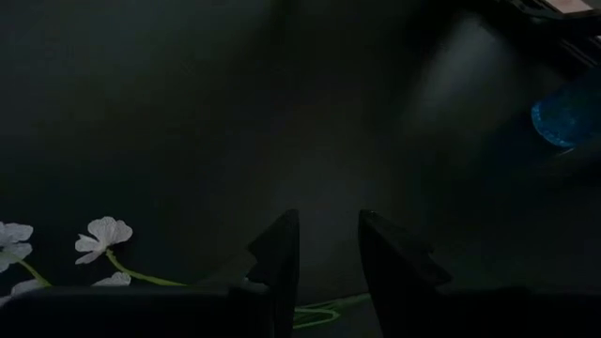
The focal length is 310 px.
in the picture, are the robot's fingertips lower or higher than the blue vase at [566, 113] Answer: lower
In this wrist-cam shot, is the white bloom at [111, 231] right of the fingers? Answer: no
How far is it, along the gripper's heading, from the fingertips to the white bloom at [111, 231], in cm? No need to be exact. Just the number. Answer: 9
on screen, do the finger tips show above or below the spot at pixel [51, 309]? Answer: above
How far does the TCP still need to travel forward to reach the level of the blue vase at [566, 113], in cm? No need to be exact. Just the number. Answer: 21
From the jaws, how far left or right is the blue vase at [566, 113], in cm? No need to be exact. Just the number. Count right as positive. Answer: +26
